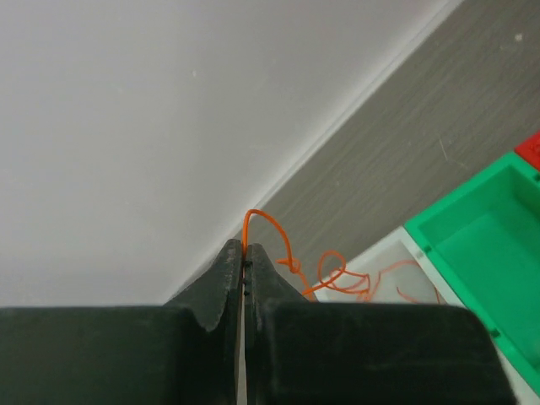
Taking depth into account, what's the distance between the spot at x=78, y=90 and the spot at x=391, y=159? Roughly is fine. Roughly 16 in.
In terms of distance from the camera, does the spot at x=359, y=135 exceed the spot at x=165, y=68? Yes.
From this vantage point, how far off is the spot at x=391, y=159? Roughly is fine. Roughly 20 in.
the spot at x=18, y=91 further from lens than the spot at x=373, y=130 No.
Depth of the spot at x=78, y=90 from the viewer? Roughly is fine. Roughly 15 in.
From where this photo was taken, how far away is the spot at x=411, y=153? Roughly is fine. Roughly 19 in.
